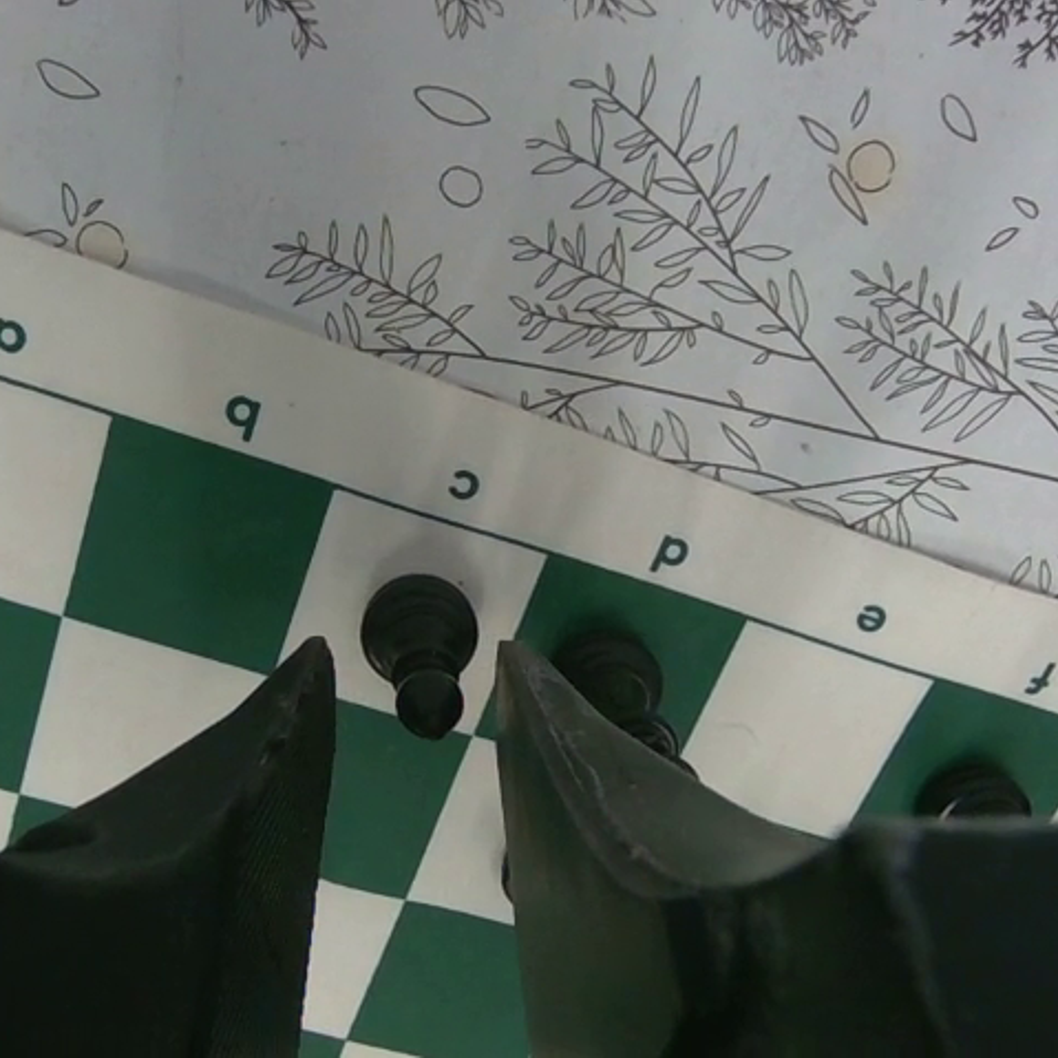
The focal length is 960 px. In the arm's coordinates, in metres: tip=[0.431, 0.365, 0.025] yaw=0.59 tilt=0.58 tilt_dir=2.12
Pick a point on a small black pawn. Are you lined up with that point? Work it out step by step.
Small black pawn: pixel (416, 621)
Where the gripper would land: (417, 656)
Error right in the picture ≈ 0.000 m
Error up in the picture ≈ 0.004 m
Picture right, in the arm's axes = (cos(yaw), sin(yaw)) = (cos(0.59), sin(0.59)) = (0.831, 0.556)
Picture up, in the arm's axes = (-sin(yaw), cos(yaw)) = (-0.556, 0.831)
Move = error right × picture right + error up × picture up = 0.000 × (0.831, 0.556) + 0.004 × (-0.556, 0.831) = (-0.002, 0.003) m
Target = tip + move = (0.431, 0.365) + (-0.002, 0.003) = (0.429, 0.368) m
Length of the move = √((-0.002)² + 0.003²) = 0.004 m
Lined up (within 0.02 m)? 0.004 < 0.02, so yes
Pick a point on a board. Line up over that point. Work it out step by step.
Board: pixel (85, 484)
Where the gripper would land: (417, 656)
Error right in the picture ≈ -0.053 m
Error up in the picture ≈ 0.025 m
Picture right, in the arm's axes = (cos(yaw), sin(yaw)) = (cos(0.59), sin(0.59)) = (0.831, 0.556)
Picture up, in the arm's axes = (-sin(yaw), cos(yaw)) = (-0.556, 0.831)
Move = error right × picture right + error up × picture up = -0.053 × (0.831, 0.556) + 0.025 × (-0.556, 0.831) = (-0.058, -0.009) m
Target = tip + move = (0.431, 0.365) + (-0.058, -0.009) = (0.373, 0.356) m
Length of the move = √((-0.058)² + (-0.009)²) = 0.059 m
Lined up to begin with (within 0.02 m)? 0.059 ≥ 0.02, so no
